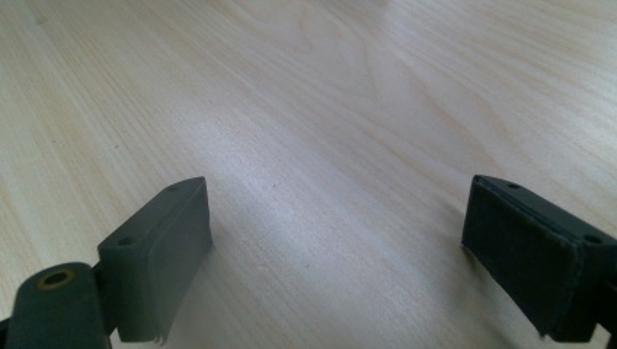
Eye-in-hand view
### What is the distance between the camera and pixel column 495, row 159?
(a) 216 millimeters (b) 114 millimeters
b

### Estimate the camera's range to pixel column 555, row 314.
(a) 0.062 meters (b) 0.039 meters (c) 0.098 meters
a

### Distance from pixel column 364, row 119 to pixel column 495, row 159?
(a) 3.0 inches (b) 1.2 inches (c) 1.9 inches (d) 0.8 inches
c

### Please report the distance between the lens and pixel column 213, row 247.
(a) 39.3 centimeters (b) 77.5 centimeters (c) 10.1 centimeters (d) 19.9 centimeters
c

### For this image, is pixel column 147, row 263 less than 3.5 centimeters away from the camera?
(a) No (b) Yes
a

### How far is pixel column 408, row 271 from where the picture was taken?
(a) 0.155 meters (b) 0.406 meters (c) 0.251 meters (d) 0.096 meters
d

